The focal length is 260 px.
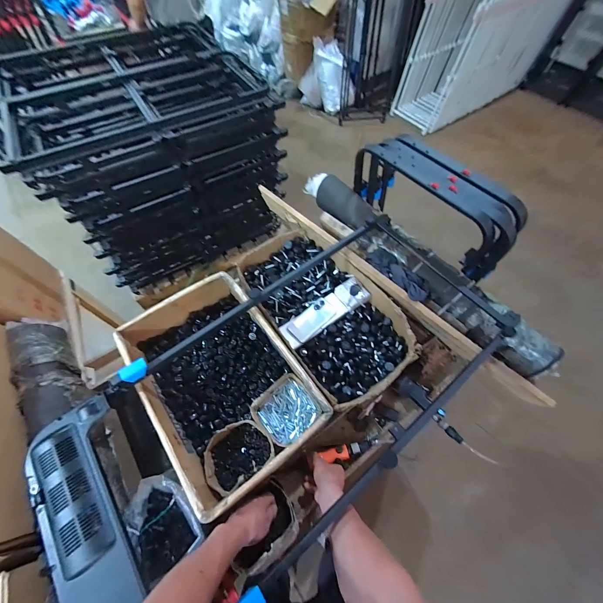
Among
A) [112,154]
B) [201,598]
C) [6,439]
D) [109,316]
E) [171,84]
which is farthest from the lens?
[171,84]

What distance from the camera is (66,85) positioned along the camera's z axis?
117.1cm

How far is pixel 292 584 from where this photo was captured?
1067 mm

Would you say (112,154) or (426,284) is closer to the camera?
(426,284)

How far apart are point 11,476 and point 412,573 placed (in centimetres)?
175.5

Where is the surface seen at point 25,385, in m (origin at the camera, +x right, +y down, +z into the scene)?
(-0.663, 0.202, 0.634)

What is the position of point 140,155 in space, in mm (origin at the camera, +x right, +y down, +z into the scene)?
(-658, -594, 1079)

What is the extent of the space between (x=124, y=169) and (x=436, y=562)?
2314 mm

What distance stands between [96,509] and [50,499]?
0.085 metres

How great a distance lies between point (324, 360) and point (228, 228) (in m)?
1.257

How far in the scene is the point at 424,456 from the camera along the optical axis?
4.645ft

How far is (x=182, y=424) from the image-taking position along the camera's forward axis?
69.9 cm

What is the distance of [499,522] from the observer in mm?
1190

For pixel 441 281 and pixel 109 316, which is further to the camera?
pixel 109 316

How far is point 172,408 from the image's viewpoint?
0.721 m

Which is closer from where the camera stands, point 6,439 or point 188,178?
point 6,439

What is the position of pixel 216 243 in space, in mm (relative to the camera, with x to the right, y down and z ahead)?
(-550, -376, 1709)

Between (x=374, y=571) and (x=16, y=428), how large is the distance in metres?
0.791

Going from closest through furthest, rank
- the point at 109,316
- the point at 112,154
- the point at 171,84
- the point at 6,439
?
the point at 6,439 → the point at 112,154 → the point at 109,316 → the point at 171,84

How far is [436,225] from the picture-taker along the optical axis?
141.5cm

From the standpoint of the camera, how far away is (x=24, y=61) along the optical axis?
50.17 inches

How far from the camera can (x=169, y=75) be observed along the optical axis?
53.23 inches

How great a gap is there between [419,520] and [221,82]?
2.509 m
